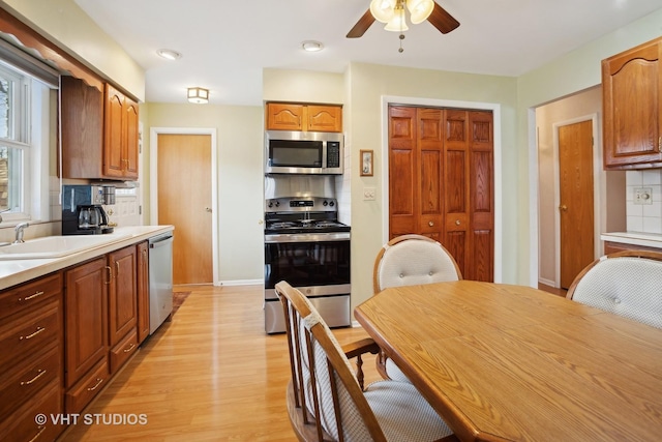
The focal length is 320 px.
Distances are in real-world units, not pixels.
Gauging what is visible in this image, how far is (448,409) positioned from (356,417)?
18 centimetres

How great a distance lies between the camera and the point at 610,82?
7.55ft

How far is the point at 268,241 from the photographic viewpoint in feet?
9.12

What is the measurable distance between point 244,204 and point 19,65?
102 inches

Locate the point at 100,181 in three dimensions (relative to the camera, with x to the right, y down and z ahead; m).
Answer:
(-2.05, -0.35, 2.87)

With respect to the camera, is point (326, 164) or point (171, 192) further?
point (171, 192)

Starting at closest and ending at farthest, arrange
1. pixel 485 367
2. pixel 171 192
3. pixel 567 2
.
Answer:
pixel 485 367 < pixel 567 2 < pixel 171 192

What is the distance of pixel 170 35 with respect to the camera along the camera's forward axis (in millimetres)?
2469

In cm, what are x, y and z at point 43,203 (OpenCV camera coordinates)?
(-204, -13, 229)

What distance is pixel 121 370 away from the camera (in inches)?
86.0

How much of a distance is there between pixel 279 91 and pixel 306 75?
31 centimetres

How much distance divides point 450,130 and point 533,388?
286 cm

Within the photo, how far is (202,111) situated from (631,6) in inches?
167

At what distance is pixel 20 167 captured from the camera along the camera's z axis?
219cm

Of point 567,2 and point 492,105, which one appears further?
point 492,105

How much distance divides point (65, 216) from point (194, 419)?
174 centimetres

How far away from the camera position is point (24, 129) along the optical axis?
2.21m

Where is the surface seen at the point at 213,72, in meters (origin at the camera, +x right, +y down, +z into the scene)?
(-1.17, -1.48, 3.21)

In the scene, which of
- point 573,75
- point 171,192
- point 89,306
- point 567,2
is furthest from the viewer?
point 171,192

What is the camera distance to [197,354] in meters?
2.43

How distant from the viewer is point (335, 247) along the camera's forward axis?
2.92 meters

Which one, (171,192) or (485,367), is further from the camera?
(171,192)

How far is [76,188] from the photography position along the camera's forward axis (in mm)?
2361
